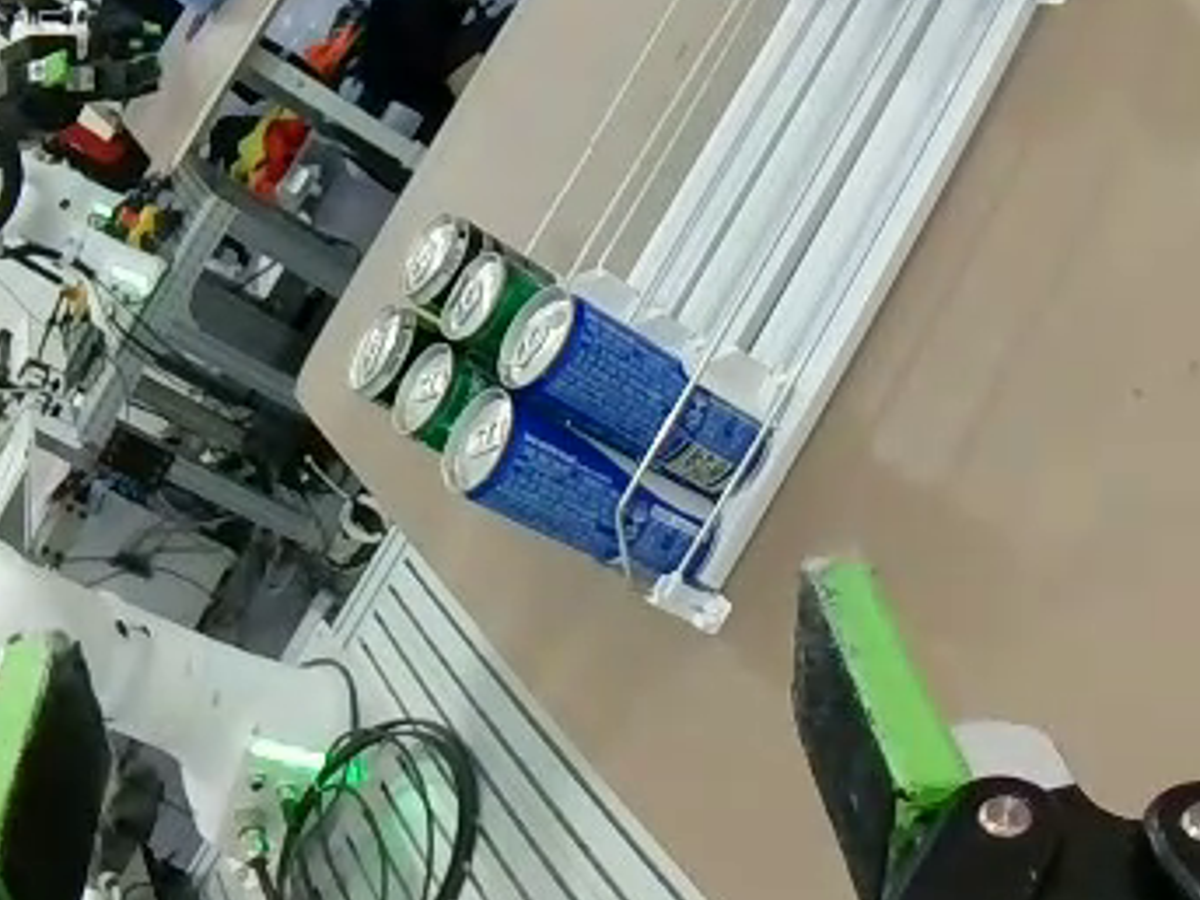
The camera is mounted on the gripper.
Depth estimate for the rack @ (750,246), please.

71.9 centimeters

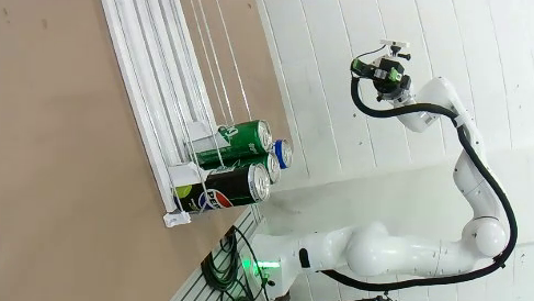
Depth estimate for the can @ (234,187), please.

53.1 centimeters

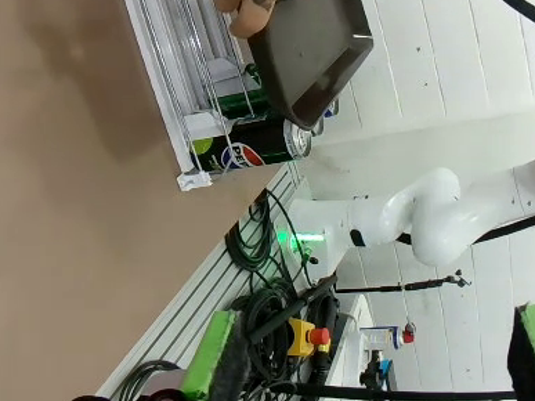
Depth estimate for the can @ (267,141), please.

53.0 centimeters

